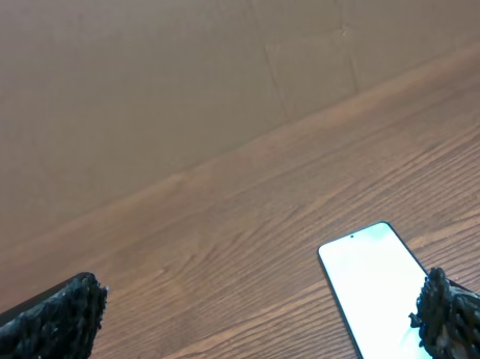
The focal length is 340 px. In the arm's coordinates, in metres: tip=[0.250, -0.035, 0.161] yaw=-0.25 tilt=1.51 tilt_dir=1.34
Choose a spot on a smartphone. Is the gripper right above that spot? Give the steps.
Smartphone: pixel (374, 270)
Where the gripper would land: below the image
Offset right in the image: about 0.044 m
Offset up in the image: about 0.147 m
Image right, in the arm's axes = (cos(yaw), sin(yaw)) = (cos(-0.25), sin(-0.25)) = (0.969, -0.247)
Image up, in the arm's axes = (-sin(yaw), cos(yaw)) = (0.247, 0.969)
Move = offset right * image right + offset up * image up = 0.044 * (0.969, -0.247) + 0.147 * (0.247, 0.969) = (0.079, 0.132) m
Goal = tip + move = (0.250, -0.035) + (0.079, 0.132) = (0.329, 0.097) m
Length of the move = sqrt(0.079^2 + 0.132^2) = 0.154 m
Lined up (within 0.02 m)? 0.154 >= 0.02, so no
